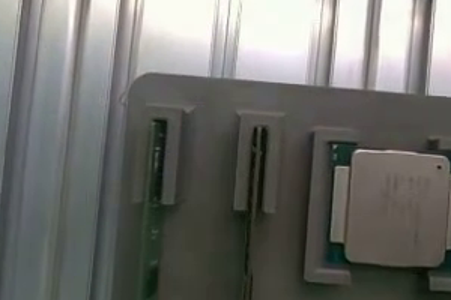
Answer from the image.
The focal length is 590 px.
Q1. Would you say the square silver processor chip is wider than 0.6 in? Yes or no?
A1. Yes.

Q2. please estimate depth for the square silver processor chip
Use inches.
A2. 8.7 in.

